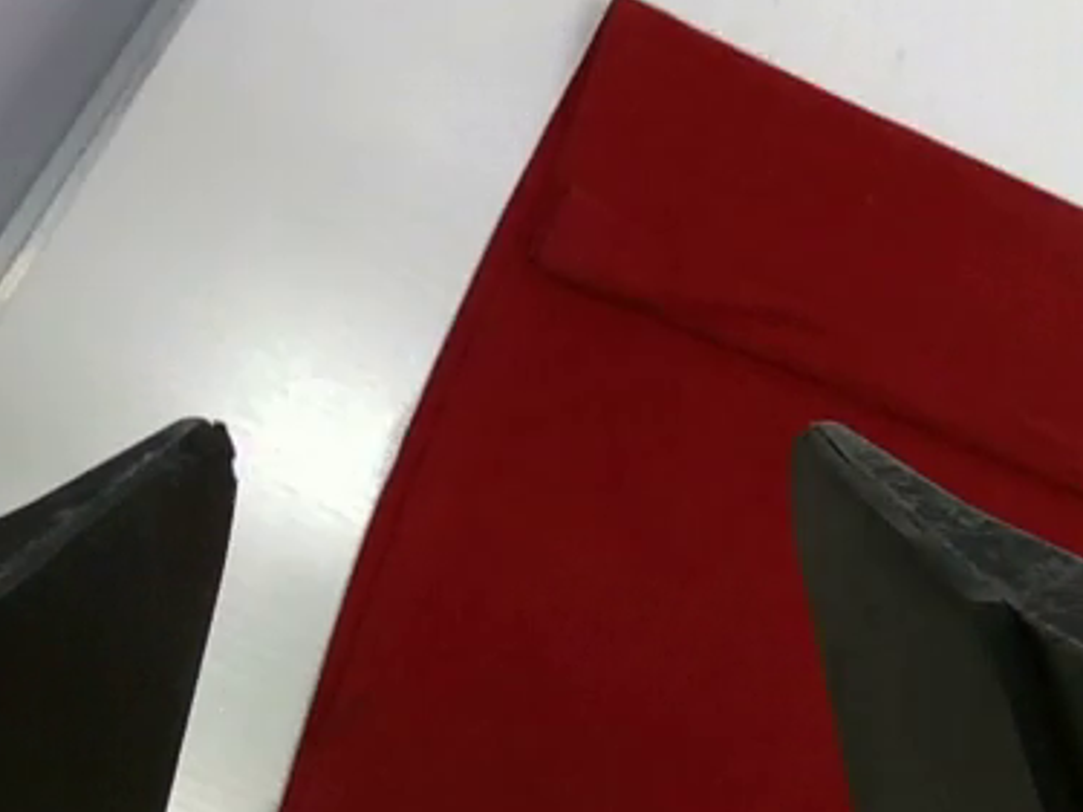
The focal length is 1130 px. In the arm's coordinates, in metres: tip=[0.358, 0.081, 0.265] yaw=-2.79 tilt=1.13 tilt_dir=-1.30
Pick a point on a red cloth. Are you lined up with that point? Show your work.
Red cloth: at (570, 746)
Where the gripper would land if lowered vertically: (416, 526)
Gap right in the image ≈ 0.054 m
Gap up in the image ≈ -0.075 m
Image right, in the arm's axes = (cos(yaw), sin(yaw)) = (cos(-2.79), sin(-2.79)) = (-0.939, -0.344)
Image up, in the arm's axes = (-sin(yaw), cos(yaw)) = (0.344, -0.939)
Move = gap right × image right + gap up × image up = 0.054 × (-0.939, -0.344) + (-0.075) × (0.344, -0.939) = (-0.077, 0.052) m
Goal = tip + move = (0.358, 0.081) + (-0.077, 0.052) = (0.281, 0.133) m
Distance to move = √((-0.077)² + 0.052²) = 0.093 m
Lined up (within 0.02 m)? 0.093 ≥ 0.02, so no
